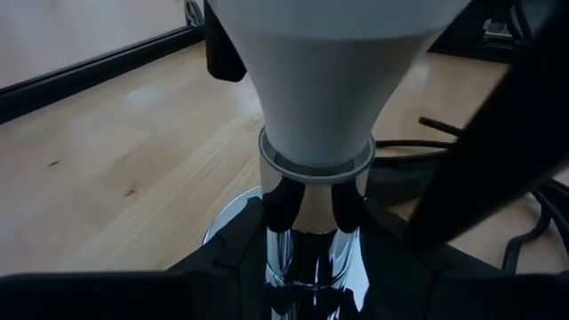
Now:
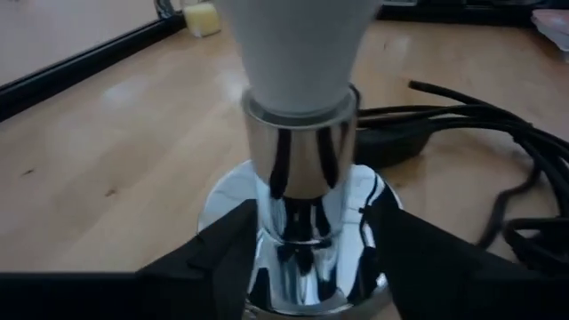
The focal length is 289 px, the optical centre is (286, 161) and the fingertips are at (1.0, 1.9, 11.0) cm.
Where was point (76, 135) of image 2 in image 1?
[98, 133]
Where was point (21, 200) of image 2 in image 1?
[45, 190]
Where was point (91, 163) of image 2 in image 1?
[112, 161]
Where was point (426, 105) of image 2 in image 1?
[437, 141]
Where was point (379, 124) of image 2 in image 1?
[389, 163]
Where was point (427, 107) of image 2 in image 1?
[437, 143]
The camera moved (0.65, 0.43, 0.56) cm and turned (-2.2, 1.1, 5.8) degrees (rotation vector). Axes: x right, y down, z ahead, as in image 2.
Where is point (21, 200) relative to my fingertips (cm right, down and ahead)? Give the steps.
In image 1: (45, 190)
Lens distortion: small
Without the rotation = (45, 190) rotated by (2.2, -1.1, -5.8) degrees = (40, 204)
Shift in x = 40 - 21 = 19 px
Pixels from centre = 40 - 286 = -246 px
Depth = (focal length * move right - pixels from centre * move ahead) / shift = (289 * 0.65 - (-246) * 0.56) / 19 = (187.85 - (-137.76)) / 19 = 325.61 / 19 = 17.1 cm
Right of the camera ≈ -15.9 cm
Down from the camera ≈ 2.3 cm
From the fingertips = (right, down, depth) - fingertips = (-15.9, 2.3, 17.1) - (1.0, 1.9, 11.0) = (-16.9, 0.4, 6.1) cm
Would closing now pinch that exact spot? no
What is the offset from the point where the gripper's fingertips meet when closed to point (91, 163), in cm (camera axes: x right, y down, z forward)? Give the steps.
In image 1: (112, 161)
Lens distortion: small
Without the rotation = (112, 161) rotated by (2.2, -1.1, -5.8) degrees = (105, 168)
Shift in x = 105 - 91 = 14 px
Pixels from centre = 105 - 286 = -181 px
Depth = (focal length * move right - pixels from centre * move ahead) / shift = (289 * 0.65 - (-181) * 0.56) / 14 = (187.85 - (-101.36)) / 14 = 289.21 / 14 = 20.7 cm
Right of the camera ≈ -14.2 cm
Down from the camera ≈ 0.1 cm
From the fingertips = (right, down, depth) - fingertips = (-14.2, 0.1, 20.7) - (1.0, 1.9, 11.0) = (-15.2, -1.8, 9.7) cm
Would closing now pinch that exact spot? no
